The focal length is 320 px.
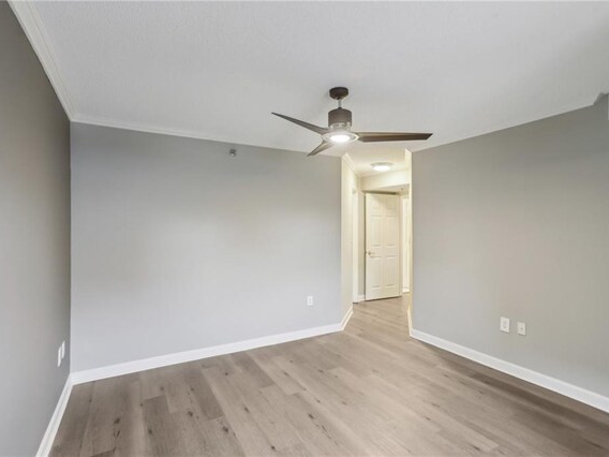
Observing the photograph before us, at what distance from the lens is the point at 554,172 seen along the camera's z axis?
8.81ft

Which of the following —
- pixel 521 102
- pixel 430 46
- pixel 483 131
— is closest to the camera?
pixel 430 46

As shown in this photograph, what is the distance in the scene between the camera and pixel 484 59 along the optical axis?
192 cm

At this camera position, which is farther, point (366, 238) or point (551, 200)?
point (366, 238)

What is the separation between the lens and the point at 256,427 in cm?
230

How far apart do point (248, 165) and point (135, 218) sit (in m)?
1.30

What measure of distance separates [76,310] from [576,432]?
4036mm

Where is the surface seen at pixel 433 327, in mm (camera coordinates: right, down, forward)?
(1557, 1190, 3826)

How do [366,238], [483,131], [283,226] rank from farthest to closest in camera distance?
[366,238], [283,226], [483,131]

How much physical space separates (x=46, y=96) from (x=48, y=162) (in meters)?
0.42

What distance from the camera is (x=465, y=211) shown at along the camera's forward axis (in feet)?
11.3

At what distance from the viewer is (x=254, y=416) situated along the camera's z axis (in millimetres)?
2431

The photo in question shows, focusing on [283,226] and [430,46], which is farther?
[283,226]

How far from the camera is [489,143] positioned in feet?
10.5

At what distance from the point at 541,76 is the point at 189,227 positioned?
3291 millimetres

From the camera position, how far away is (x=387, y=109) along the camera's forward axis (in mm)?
2748

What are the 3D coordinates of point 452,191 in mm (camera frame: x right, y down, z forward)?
(1684, -419, 3593)

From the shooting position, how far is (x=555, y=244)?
105 inches

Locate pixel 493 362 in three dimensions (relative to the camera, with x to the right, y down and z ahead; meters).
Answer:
(1.89, 1.33, 3.14)

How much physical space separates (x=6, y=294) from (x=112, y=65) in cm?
147

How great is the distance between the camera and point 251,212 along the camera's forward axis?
3.81 metres

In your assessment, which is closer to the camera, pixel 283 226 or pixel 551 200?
pixel 551 200

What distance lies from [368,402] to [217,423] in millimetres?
1160
